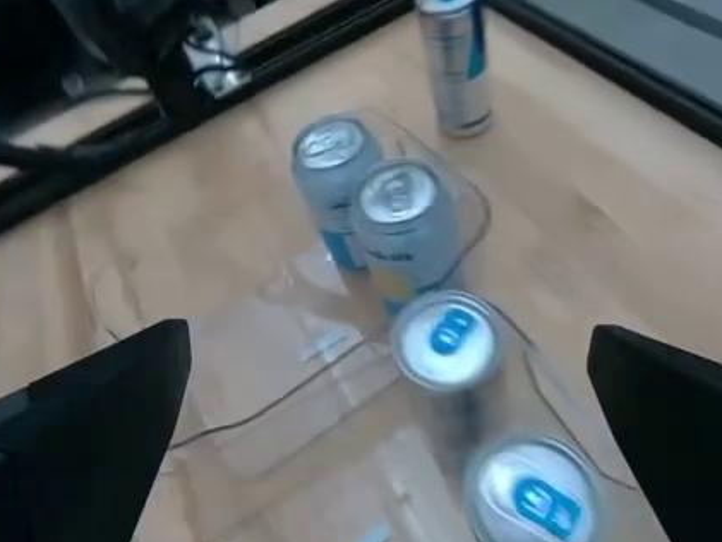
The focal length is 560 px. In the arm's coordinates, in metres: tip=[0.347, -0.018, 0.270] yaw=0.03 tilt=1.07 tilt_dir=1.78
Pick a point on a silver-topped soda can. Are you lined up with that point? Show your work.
Silver-topped soda can: pixel (530, 489)
Going straight down, the gripper lands at: (484, 511)
Error right in the image ~ 0.018 m
Error up in the image ~ 0.007 m
Image right, in the arm's axes = (cos(yaw), sin(yaw)) = (cos(0.03), sin(0.03)) = (1.000, 0.030)
Image up, in the arm's axes = (-sin(yaw), cos(yaw)) = (-0.030, 1.000)
Move = error right * image right + error up * image up = 0.018 * (1.000, 0.030) + 0.007 * (-0.030, 1.000) = (0.018, 0.008) m
Goal = tip + move = (0.347, -0.018) + (0.018, 0.008) = (0.365, -0.010) m
Distance to move = sqrt(0.018**2 + 0.008**2) = 0.01970 m
Lined up (within 0.02 m)? 0.01970 < 0.02, so yes
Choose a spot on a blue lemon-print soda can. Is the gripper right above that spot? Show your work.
Blue lemon-print soda can: pixel (446, 331)
Going straight down, the gripper lands at: (484, 511)
Error right in the image ~ -0.006 m
Error up in the image ~ 0.079 m
Image right, in the arm's axes = (cos(yaw), sin(yaw)) = (cos(0.03), sin(0.03)) = (1.000, 0.030)
Image up, in the arm's axes = (-sin(yaw), cos(yaw)) = (-0.030, 1.000)
Move = error right * image right + error up * image up = -0.006 * (1.000, 0.030) + 0.079 * (-0.030, 1.000) = (-0.008, 0.079) m
Goal = tip + move = (0.347, -0.018) + (-0.008, 0.079) = (0.339, 0.061) m
Distance to move = sqrt((-0.008)**2 + 0.079**2) = 0.079 m
Lined up (within 0.02 m)? 0.079 >= 0.02, so no
